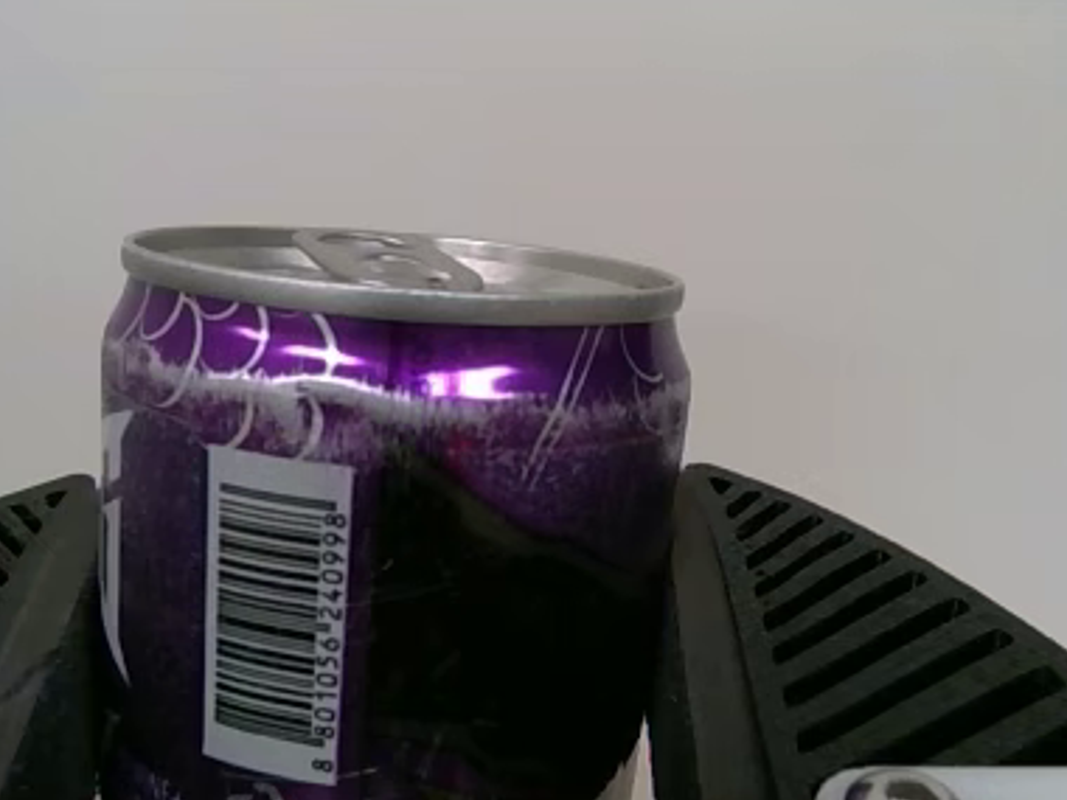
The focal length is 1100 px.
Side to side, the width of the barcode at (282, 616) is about 0.5 inches.
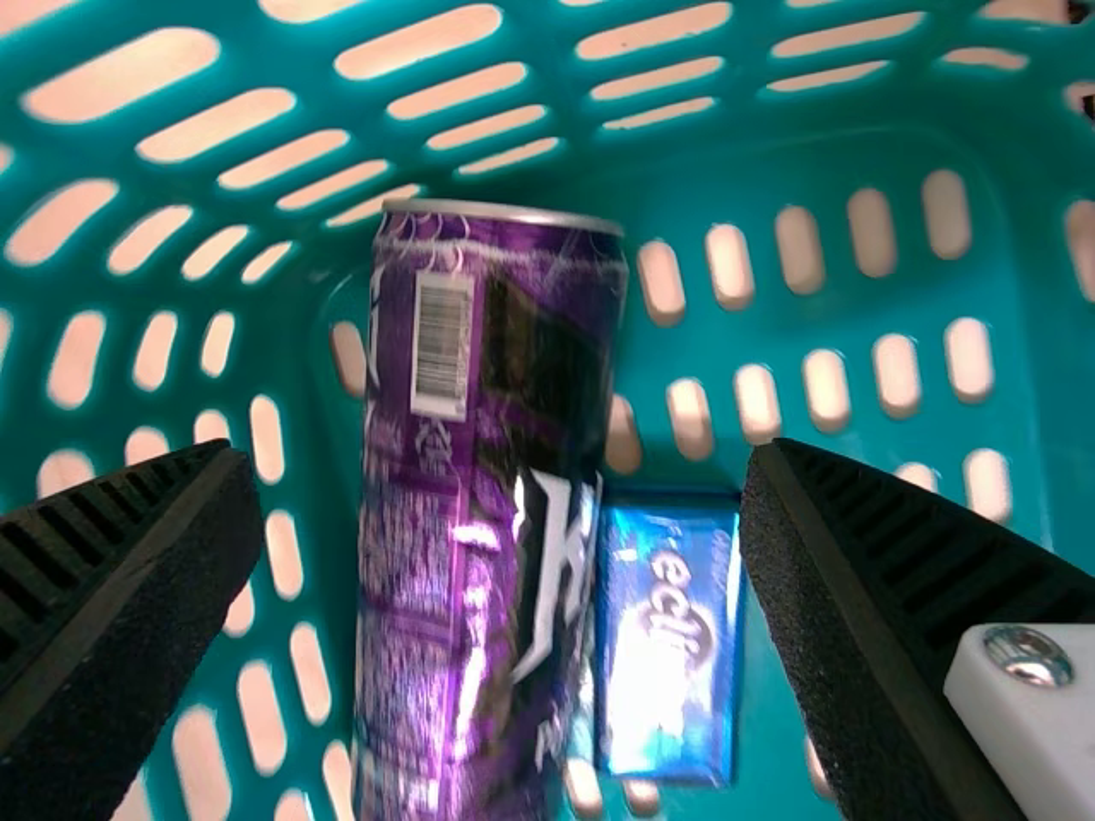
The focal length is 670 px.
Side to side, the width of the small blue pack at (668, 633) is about 1.4 inches.
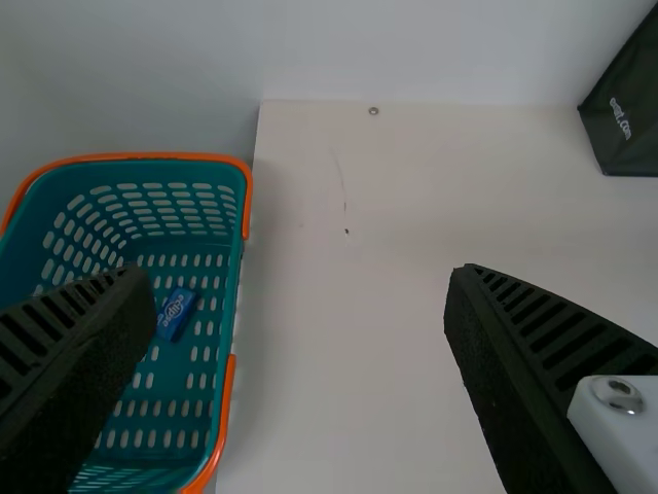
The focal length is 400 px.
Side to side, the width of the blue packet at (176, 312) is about 1.5 inches.
